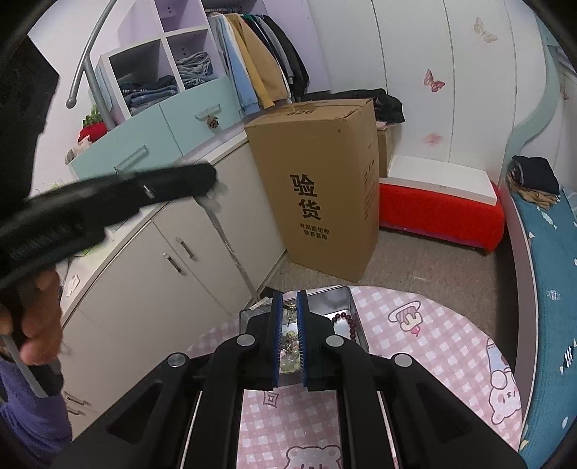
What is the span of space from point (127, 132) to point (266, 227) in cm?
77.6

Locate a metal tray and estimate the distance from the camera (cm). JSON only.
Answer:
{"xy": [345, 294], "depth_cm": 27.2}

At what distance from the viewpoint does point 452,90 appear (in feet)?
2.417

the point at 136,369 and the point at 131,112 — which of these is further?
the point at 136,369

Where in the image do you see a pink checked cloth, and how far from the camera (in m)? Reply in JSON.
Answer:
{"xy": [433, 345], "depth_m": 0.230}

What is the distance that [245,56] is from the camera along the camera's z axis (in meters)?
0.703

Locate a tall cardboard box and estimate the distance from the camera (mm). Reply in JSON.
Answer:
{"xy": [325, 187], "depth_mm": 817}

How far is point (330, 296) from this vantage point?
0.273 metres

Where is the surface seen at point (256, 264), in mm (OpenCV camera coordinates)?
(-170, 116, 1118)

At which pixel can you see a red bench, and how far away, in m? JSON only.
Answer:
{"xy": [439, 209], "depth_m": 0.959}

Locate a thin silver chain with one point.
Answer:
[231,252]

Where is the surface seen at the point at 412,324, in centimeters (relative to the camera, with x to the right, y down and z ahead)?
(17.2, 11.5, 26.3)

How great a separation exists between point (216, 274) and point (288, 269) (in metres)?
0.516

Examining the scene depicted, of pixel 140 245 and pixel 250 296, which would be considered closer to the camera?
pixel 140 245

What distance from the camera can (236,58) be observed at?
0.692 m

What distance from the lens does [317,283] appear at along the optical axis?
1.204 metres

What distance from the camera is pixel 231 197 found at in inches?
34.35

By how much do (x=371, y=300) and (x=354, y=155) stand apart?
52.3 cm

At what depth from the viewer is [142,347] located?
62.6cm

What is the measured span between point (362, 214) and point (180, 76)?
94.8cm

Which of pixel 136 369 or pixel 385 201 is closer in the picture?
pixel 136 369

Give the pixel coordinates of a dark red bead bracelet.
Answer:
(350, 324)

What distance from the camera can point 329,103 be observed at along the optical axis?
30.29 inches
